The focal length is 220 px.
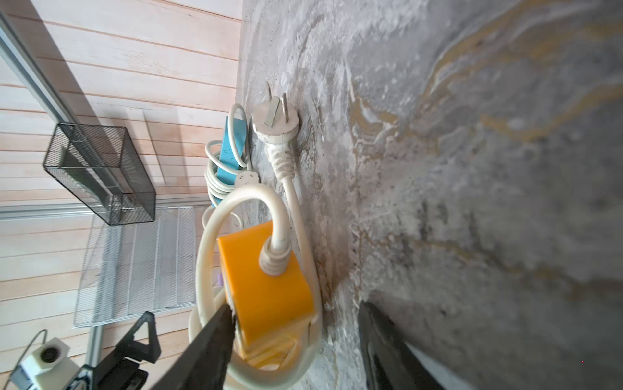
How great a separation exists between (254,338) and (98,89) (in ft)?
2.16

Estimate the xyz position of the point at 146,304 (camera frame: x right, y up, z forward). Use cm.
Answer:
(-49.1, -33.5, 70.1)

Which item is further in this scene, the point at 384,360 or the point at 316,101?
the point at 316,101

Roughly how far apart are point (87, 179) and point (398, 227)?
2.405 feet

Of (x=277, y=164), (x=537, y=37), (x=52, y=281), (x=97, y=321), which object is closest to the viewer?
(x=537, y=37)

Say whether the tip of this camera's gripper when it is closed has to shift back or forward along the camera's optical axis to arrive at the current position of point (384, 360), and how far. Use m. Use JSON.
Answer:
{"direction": "back", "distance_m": 0.025}

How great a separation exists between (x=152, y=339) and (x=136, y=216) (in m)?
0.56

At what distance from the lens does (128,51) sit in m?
0.44

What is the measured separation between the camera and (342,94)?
109mm

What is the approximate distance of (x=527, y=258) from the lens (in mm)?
46

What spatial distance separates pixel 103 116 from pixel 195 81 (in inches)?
10.34

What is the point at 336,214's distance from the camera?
0.390ft

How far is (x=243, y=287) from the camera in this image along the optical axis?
0.318ft

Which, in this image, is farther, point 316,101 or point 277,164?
point 277,164

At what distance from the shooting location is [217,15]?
1.351ft

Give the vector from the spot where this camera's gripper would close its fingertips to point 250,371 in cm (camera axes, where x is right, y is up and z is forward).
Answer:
(-2.2, -2.3, 0.1)

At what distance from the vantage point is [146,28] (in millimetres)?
413

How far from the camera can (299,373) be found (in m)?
0.11

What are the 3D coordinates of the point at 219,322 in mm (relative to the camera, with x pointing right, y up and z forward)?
(-30, -45, 81)

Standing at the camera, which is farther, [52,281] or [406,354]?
[52,281]

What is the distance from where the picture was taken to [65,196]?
785 millimetres

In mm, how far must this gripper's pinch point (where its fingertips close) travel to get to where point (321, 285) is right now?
46

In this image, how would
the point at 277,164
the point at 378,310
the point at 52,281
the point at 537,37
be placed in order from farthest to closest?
the point at 52,281, the point at 277,164, the point at 378,310, the point at 537,37

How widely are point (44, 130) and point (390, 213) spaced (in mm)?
851

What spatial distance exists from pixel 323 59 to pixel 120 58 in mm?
536

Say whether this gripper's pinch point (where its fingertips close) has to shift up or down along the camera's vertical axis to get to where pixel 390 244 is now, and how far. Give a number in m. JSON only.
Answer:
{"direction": "up", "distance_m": 0.032}

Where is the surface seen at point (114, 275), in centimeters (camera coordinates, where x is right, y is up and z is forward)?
(-59.5, -25.1, 70.1)
